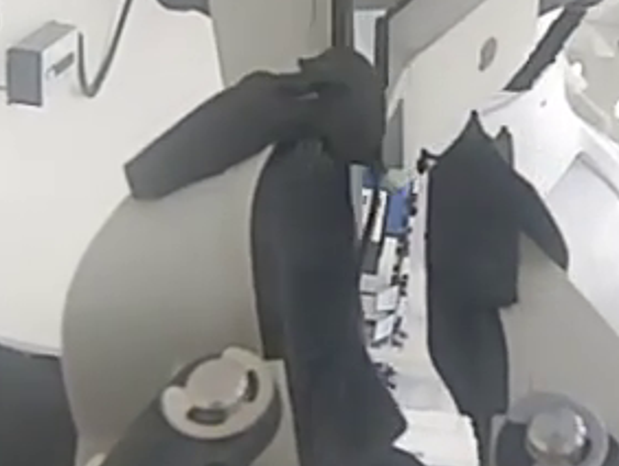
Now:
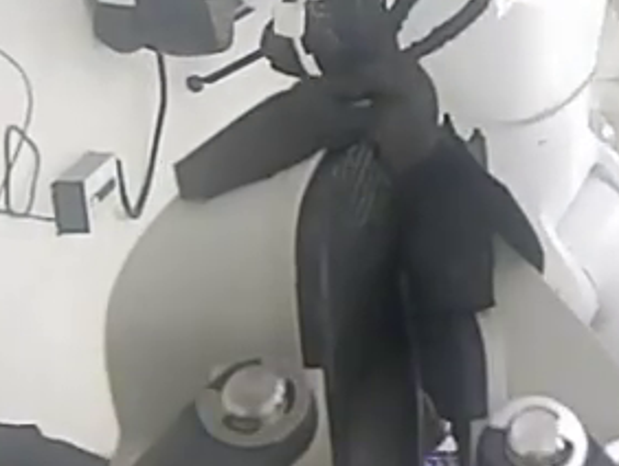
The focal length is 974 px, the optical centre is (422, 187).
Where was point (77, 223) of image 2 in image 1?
[30, 94]
